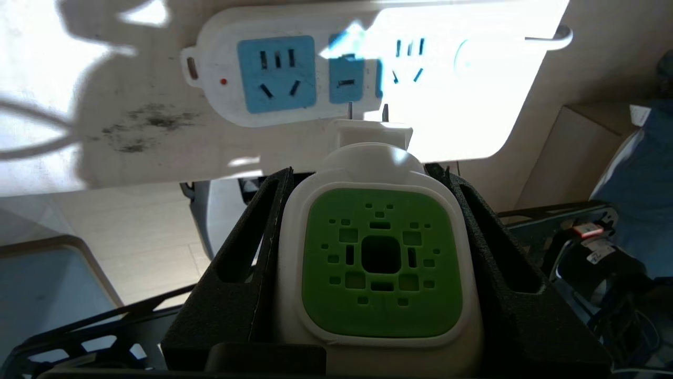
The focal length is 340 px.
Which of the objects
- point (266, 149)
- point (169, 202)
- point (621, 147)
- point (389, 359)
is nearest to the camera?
point (389, 359)

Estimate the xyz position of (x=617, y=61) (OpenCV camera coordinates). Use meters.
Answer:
(0.851, -0.403, 1.028)

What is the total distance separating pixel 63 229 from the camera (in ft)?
3.411

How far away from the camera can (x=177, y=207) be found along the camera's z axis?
3.588 feet

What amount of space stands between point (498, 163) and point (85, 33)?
1.254 m

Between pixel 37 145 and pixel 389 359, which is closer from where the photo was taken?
pixel 389 359

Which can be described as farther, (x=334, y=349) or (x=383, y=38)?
(x=383, y=38)

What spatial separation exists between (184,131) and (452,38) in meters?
0.163

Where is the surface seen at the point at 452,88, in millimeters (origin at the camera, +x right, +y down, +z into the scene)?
(77, -71, 226)

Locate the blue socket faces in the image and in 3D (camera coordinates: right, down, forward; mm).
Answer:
(275, 73), at (-30, -59, 168)

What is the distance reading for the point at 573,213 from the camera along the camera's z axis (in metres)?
0.479

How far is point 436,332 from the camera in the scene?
74mm

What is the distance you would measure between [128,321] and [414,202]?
1.288 feet

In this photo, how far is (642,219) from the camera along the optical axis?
97.8 cm

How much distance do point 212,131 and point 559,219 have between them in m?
0.477

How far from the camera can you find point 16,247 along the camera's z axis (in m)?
1.034

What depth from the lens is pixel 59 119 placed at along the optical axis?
182 millimetres

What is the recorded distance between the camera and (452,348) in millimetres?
74
